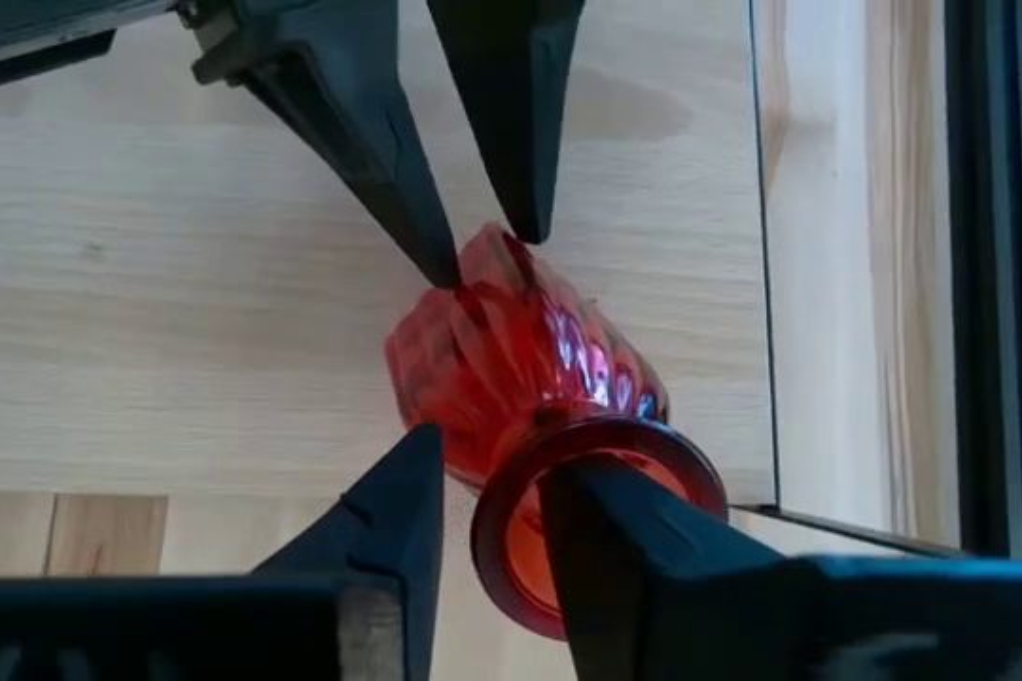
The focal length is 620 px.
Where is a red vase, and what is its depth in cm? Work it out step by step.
Position in the image: (519, 369)
Edge pixels: (460, 479), (633, 351)
Span in the image = √((633 - 460)² + (479 - 351)²) = 215 px
Actual span ≈ 4.4 cm
Depth = focal length × actual span / span in the image = 620 × 4.4 / 215 = 12.7 cm
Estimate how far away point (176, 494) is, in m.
0.200
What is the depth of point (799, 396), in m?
0.260
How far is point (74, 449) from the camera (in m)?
0.200
